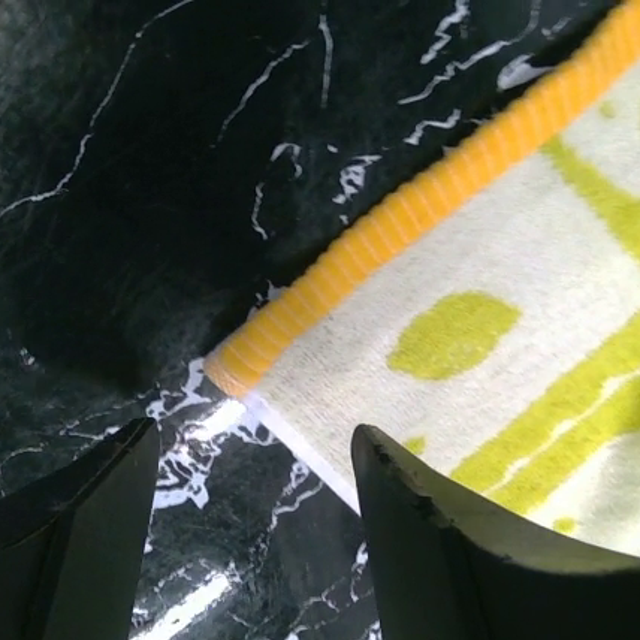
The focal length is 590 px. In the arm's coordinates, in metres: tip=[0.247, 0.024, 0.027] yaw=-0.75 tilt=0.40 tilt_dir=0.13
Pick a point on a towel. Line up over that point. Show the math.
Towel: at (527, 314)
Going straight down, the gripper lands at: (241, 405)
Gap right in the picture ≈ 0.088 m
Gap up in the picture ≈ 0.017 m
Picture right, in the arm's axes = (cos(yaw), sin(yaw)) = (cos(-0.75), sin(-0.75)) = (0.732, -0.682)
Picture up, in the arm's axes = (-sin(yaw), cos(yaw)) = (0.682, 0.732)
Move = gap right × picture right + gap up × picture up = 0.088 × (0.732, -0.682) + 0.017 × (0.682, 0.732) = (0.076, -0.048) m
New position = tip + move = (0.247, 0.024) + (0.076, -0.048) = (0.323, -0.024) m
Length of the move = √(0.076² + (-0.048)²) = 0.090 m
Lined up before moving (within 0.02 m)? 0.090 ≥ 0.02, so no
